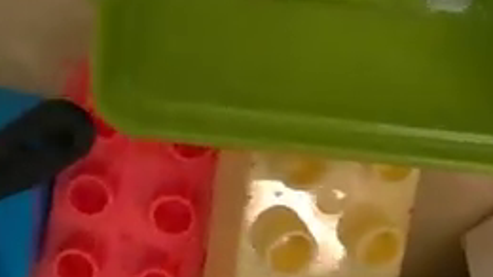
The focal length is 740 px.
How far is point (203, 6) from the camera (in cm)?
11.7
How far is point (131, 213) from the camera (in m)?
0.145
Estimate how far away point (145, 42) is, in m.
0.107
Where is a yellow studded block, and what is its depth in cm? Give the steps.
Location: (308, 232)
Edge pixels: (212, 228), (402, 249)
Size in pixels = √((402 - 212)² + (249 - 228)²) = 191 px
Actual size ≈ 3.5 cm
Depth = focal length · actual size / size in pixels = 740 · 3.5 / 191 = 13.6 cm
